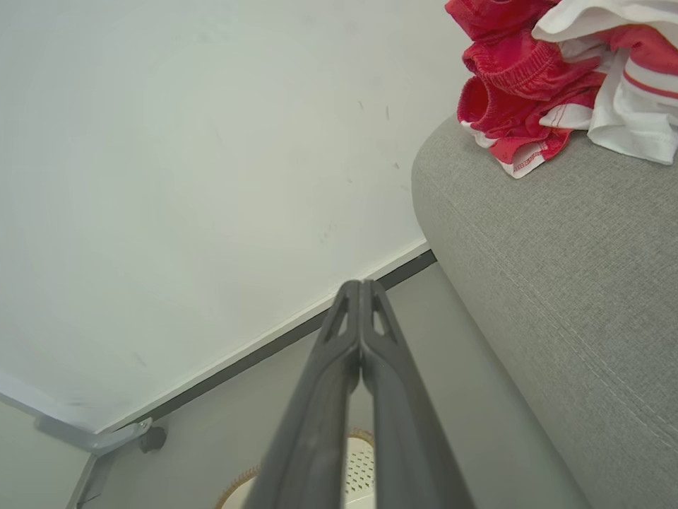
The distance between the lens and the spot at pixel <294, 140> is 639 mm.
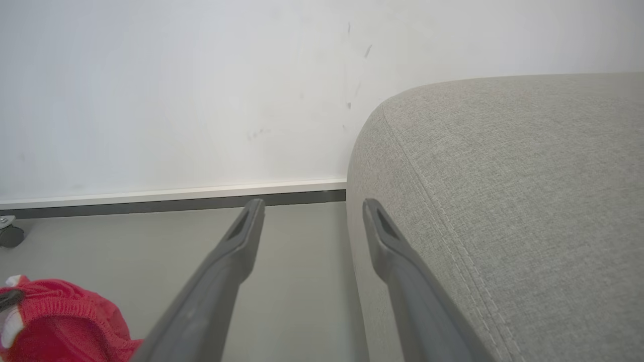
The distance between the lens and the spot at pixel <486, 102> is 233 mm.
